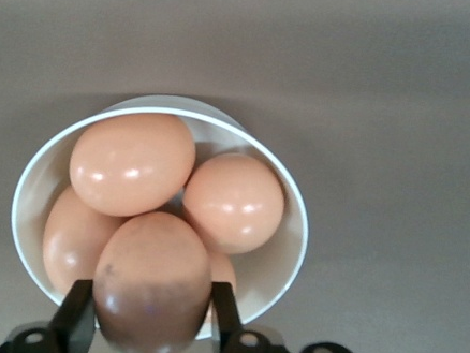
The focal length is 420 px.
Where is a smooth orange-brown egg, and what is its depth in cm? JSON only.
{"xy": [153, 288], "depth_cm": 13.3}
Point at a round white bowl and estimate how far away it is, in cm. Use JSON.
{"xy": [285, 264], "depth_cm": 17.7}
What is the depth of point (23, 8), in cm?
17.2
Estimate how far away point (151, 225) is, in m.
0.150
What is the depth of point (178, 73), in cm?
18.3
